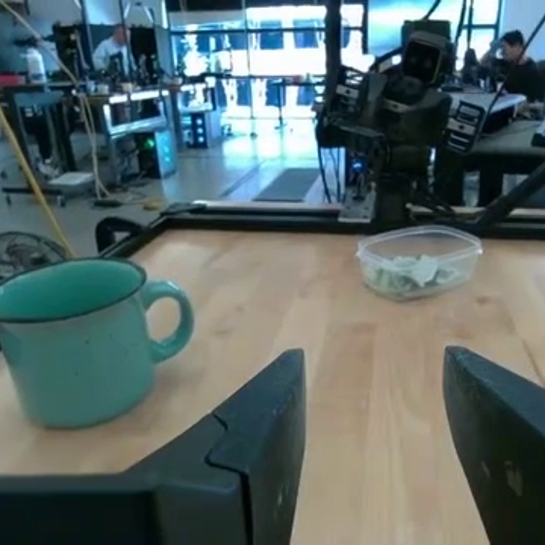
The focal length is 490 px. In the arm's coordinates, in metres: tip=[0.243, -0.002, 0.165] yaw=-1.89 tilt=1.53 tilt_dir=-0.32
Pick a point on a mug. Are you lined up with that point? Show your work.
Mug: pixel (68, 338)
Going straight down, the gripper lands: below the picture
Error right in the picture: about -0.181 m
Error up in the picture: about 0.190 m
Picture right, in the arm's axes = (cos(yaw), sin(yaw)) = (cos(-1.89), sin(-1.89)) = (-0.314, -0.949)
Picture up, in the arm's axes = (-sin(yaw), cos(yaw)) = (0.949, -0.314)
Move = error right * picture right + error up * picture up = -0.181 * (-0.314, -0.949) + 0.190 * (0.949, -0.314) = (0.237, 0.112) m
New position = tip + move = (0.243, -0.002) + (0.237, 0.112) = (0.480, 0.110) m
Distance to move = sqrt(0.237^2 + 0.112^2) = 0.262 m
Lined up (within 0.02 m)? 0.262 >= 0.02, so no
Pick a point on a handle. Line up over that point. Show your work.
Handle: pixel (159, 288)
Going straight down, the gripper lands: below the picture
Error right in the picture: about -0.145 m
Error up in the picture: about 0.269 m
Picture right, in the arm's axes = (cos(yaw), sin(yaw)) = (cos(-1.89), sin(-1.89)) = (-0.314, -0.949)
Picture up, in the arm's axes = (-sin(yaw), cos(yaw)) = (0.949, -0.314)
Move = error right * picture right + error up * picture up = -0.145 * (-0.314, -0.949) + 0.269 * (0.949, -0.314) = (0.301, 0.053) m
New position = tip + move = (0.243, -0.002) + (0.301, 0.053) = (0.544, 0.051) m
Distance to move = sqrt(0.301^2 + 0.053^2) = 0.306 m
Lined up to begin with (within 0.02 m)? 0.306 >= 0.02, so no
